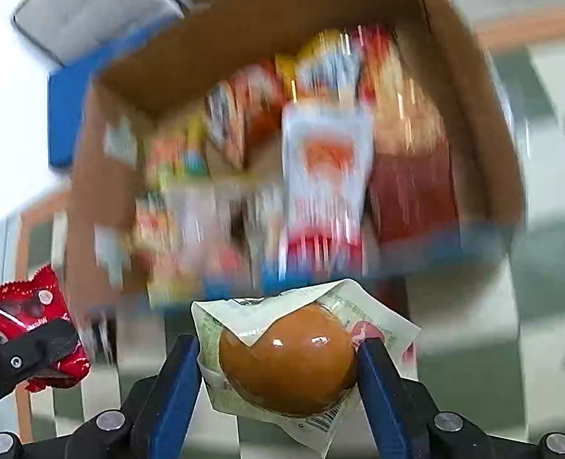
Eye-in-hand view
[request] Has pixel (528,243) got more than 48 centimetres of space between it and the camera?
[reply] Nope.
[request] How much distance separates the camera from the cardboard box @ (471,69)? Answer in a sentence.
[reply] In this image, the depth of the cardboard box @ (471,69) is roughly 21.4 centimetres.
[request] Need depth of pixel (422,298) from the camera. Answer in a sentence.
[reply] The image puts pixel (422,298) at a depth of 28.1 centimetres.
[request] Measure the straight-line distance from the cardboard box @ (471,69) to pixel (300,373). Answer in a sentence.
[reply] Going straight from the cardboard box @ (471,69) to pixel (300,373) covers 21.6 centimetres.
[request] When you look at this photo, can you tell me which of the two, pixel (82,266) or pixel (300,373), is positioned farther away from the camera that took it? Answer in a sentence.
[reply] Out of pixel (82,266) and pixel (300,373), the one further from the camera is pixel (82,266).
[request] What's the depth of pixel (12,163) in this frame? Answer in a sentence.
[reply] The estimated depth of pixel (12,163) from the camera is 82.1 centimetres.
